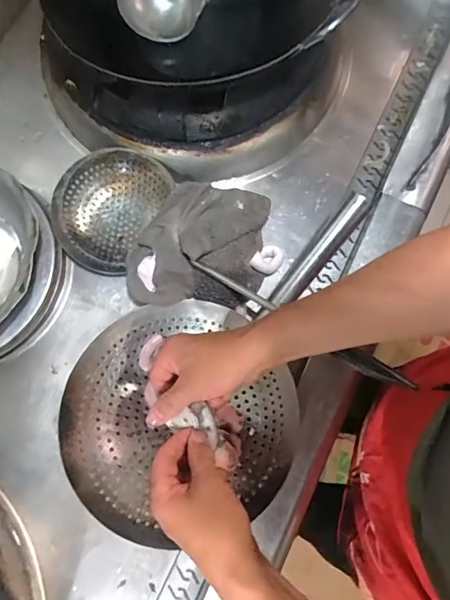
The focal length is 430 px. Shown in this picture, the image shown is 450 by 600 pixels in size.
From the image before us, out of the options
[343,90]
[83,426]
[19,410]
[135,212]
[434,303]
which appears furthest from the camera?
[343,90]

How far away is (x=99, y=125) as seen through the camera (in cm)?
66.7

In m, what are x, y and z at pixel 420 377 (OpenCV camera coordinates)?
(0.240, 0.095, 0.543)

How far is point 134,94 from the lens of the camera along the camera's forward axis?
2.095ft

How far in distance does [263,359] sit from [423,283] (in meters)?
0.157

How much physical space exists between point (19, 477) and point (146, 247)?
37.6 centimetres

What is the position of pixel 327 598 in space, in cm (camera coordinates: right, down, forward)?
(29.4, 86.1, 127.7)

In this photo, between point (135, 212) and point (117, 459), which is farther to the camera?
point (135, 212)

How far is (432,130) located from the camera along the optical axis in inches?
27.94

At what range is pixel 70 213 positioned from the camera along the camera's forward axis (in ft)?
2.211

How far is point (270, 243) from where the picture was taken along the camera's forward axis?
27.63 inches

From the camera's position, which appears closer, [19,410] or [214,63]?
[19,410]

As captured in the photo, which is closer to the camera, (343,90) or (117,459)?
(117,459)

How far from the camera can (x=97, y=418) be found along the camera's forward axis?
592mm

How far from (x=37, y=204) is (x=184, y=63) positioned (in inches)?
13.17

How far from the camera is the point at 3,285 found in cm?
65.6

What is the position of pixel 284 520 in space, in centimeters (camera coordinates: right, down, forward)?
(7.7, 28.7, 57.1)

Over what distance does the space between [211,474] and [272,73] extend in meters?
0.557

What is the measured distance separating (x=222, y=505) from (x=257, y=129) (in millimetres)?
533

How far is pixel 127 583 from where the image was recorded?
0.586 meters

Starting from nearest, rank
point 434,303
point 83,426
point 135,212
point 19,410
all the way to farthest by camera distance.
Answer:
point 434,303 < point 83,426 < point 19,410 < point 135,212

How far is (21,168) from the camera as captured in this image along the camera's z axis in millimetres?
720

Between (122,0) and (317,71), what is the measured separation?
330 mm
